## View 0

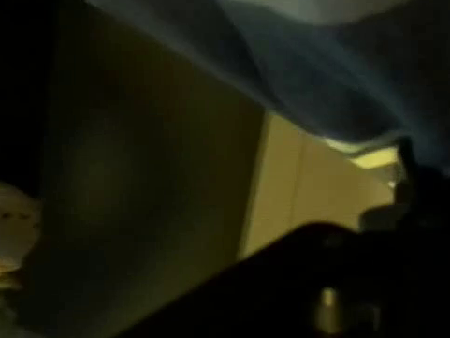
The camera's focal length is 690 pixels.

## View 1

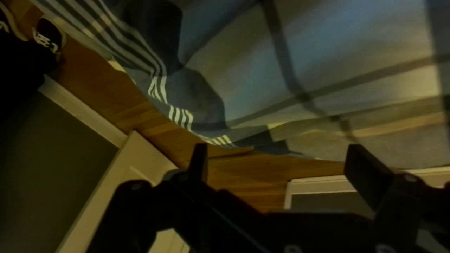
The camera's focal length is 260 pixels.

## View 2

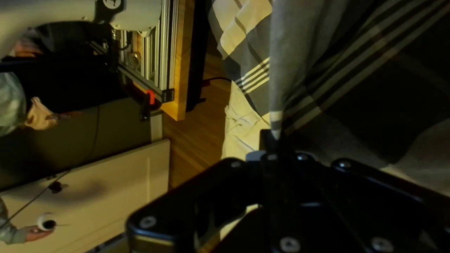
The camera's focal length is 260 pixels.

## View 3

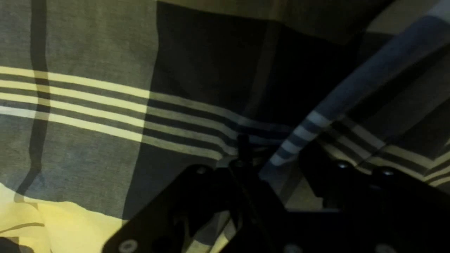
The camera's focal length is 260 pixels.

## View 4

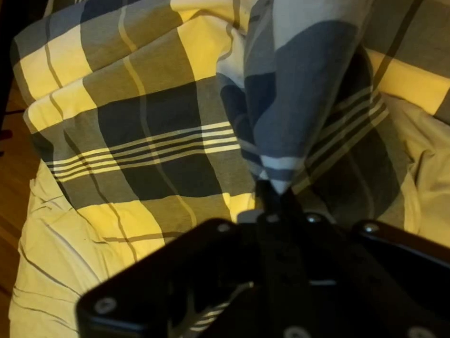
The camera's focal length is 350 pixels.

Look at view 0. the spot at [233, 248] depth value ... 175.0 centimeters
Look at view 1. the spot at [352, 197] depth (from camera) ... 155.1 centimeters
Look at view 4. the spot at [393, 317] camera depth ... 7.5 centimeters
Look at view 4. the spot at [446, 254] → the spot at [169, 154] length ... 39.8 centimeters
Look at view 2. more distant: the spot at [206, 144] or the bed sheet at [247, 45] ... the spot at [206, 144]
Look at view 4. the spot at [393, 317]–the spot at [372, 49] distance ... 37.7 centimeters
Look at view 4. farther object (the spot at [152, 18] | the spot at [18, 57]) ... the spot at [18, 57]
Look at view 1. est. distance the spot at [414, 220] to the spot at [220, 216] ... 6.3 centimeters
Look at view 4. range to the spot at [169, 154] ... 47.8 centimeters
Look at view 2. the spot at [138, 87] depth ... 76.4 centimeters
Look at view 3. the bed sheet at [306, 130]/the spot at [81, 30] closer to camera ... the bed sheet at [306, 130]
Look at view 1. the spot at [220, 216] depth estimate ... 8.5 centimeters
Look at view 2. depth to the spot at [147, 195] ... 245.4 centimeters
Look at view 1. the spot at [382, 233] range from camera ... 7.5 centimeters
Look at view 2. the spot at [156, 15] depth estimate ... 59.2 centimeters
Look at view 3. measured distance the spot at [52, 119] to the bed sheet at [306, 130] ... 18.5 centimeters
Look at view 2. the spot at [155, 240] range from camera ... 8.1 centimeters
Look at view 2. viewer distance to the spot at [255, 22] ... 47.2 centimeters
